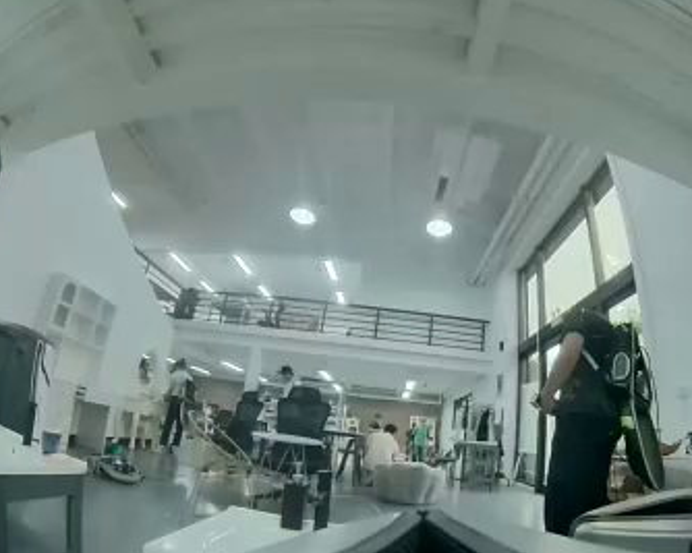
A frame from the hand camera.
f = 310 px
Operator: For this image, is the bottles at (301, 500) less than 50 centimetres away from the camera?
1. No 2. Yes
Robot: 1.
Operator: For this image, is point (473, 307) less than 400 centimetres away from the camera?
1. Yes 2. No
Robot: 2.
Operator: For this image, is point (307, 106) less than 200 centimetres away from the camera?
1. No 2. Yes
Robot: 1.
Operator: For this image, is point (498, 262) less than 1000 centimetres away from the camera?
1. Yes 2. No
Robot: 1.
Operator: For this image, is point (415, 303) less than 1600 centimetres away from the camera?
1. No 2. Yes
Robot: 2.
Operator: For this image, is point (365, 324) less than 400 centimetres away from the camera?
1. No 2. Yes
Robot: 1.
